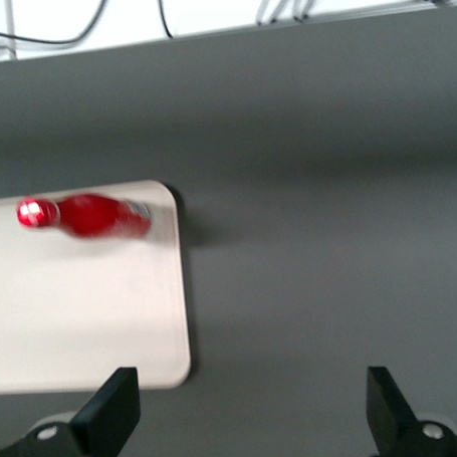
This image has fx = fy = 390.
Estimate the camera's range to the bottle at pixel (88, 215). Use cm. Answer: 38.5 cm
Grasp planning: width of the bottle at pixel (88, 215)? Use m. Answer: 0.044 m
